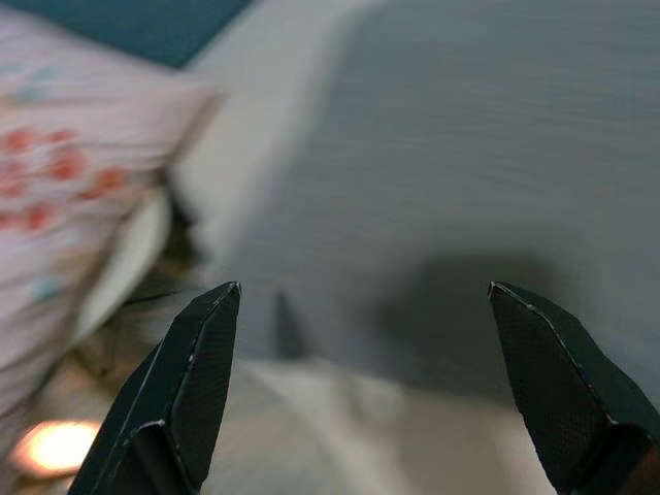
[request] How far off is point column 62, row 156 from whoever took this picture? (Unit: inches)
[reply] 19.9
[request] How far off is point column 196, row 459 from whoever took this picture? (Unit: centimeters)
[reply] 7.6
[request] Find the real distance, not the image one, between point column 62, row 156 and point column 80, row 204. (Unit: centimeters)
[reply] 6.1
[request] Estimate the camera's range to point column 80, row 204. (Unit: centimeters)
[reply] 52.0
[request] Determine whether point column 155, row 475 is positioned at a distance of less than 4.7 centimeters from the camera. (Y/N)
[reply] N
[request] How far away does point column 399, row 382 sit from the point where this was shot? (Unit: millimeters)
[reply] 155
